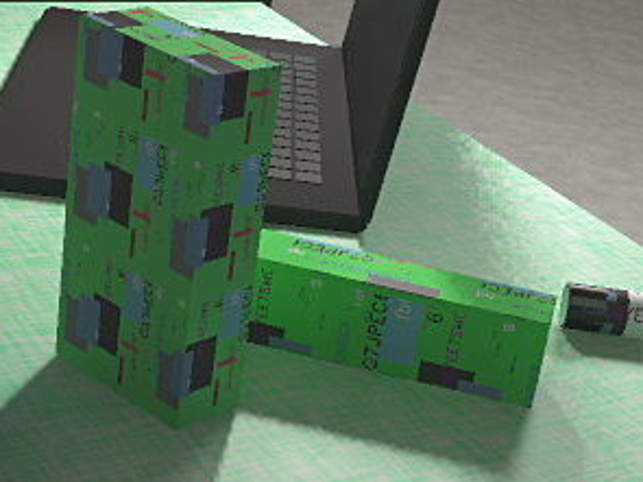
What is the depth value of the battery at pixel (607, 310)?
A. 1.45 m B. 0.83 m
B.
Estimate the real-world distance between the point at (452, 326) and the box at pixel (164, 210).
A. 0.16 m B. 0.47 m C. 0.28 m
A.
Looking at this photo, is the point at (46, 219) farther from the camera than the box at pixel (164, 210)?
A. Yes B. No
A.
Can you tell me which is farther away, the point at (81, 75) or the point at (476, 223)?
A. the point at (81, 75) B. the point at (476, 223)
B.
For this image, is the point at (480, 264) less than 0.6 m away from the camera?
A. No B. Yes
A.
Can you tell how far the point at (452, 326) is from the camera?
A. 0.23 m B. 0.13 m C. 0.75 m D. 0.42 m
C.
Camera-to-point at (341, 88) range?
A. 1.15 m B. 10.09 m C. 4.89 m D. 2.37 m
A.
